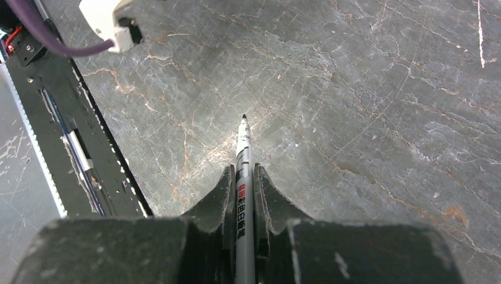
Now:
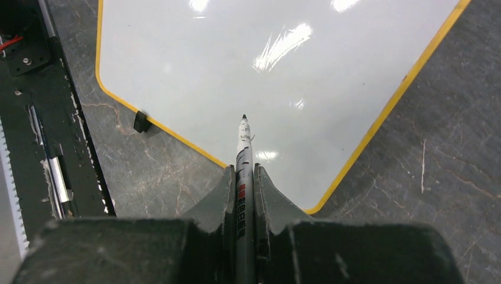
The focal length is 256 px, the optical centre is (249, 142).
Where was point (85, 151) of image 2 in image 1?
[94, 119]
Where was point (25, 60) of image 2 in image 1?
[28, 47]
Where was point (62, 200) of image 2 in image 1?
[84, 169]
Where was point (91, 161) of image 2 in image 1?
[101, 127]
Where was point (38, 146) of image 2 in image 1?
[56, 124]
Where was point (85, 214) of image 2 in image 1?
[106, 178]
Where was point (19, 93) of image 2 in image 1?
[31, 80]
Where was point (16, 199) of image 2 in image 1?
[50, 175]
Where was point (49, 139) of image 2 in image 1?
[64, 116]
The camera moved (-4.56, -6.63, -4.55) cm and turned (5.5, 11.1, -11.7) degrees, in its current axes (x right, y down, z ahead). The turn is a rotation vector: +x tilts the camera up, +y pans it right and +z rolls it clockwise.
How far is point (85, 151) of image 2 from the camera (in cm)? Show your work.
Same point in image 1: (94, 119)
Lens distortion: small
Corrected for the turn = (94, 119) rotated by (-5.5, -11.1, 11.7) degrees = (26, 101)
Shift in x = 26 - 85 = -59 px
Pixels from centre = 26 - 249 = -223 px
Depth = (focal length · move right - pixels from centre · move ahead) / shift = (256 · (-4.56) - (-223) · (-4.55)) / (-59) = (-1167.36 - 1014.65) / (-59) = -2182.01 / (-59) = 37.0 cm
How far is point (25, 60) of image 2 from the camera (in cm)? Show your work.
Same point in image 1: (28, 47)
Lens distortion: small
Corrected for the turn = (28, 47) rotated by (-5.5, -11.1, 11.7) degrees = (-35, 3)
Shift in x = -35 - 25 = -60 px
Pixels from centre = -35 - 249 = -284 px
Depth = (focal length · move right - pixels from centre · move ahead) / shift = (256 · (-4.56) - (-284) · (-4.55)) / (-60) = (-1167.36 - 1292.2) / (-60) = -2459.56 / (-60) = 41.0 cm
